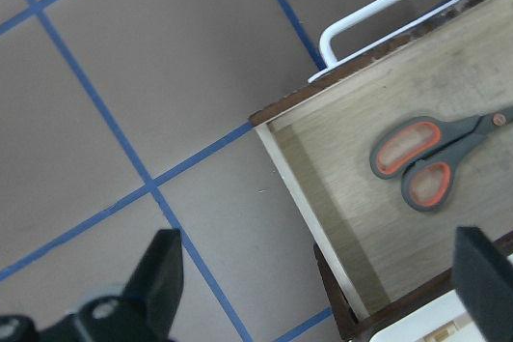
Tell me the distance from the viewpoint to the handle at 414,139. Answer in centimeters.
40 cm
quick check: the handle at 414,139 left or right of the tool tip
right
